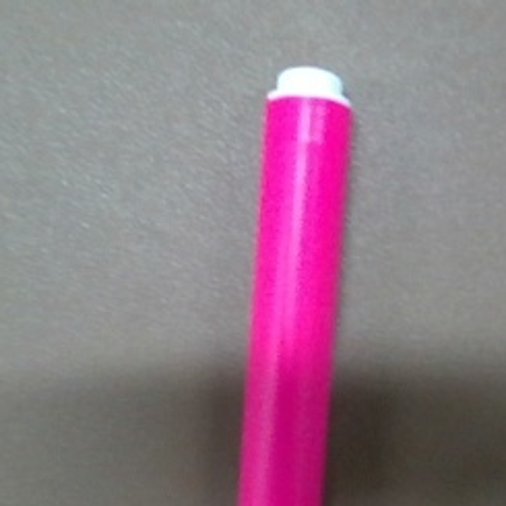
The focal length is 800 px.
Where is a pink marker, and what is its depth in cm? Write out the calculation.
Pixel: (308, 112)
Edges: (244, 428), (325, 434)
Span in pixels = √((325 − 244)² + (434 − 428)²) = 81 px
Real span ≈ 1.4 cm
Depth = focal length × real span / span in pixels = 800 × 1.4 / 81 = 13.8 cm
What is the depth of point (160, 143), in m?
0.145
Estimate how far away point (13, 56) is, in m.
0.143
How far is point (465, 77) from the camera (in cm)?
14.6
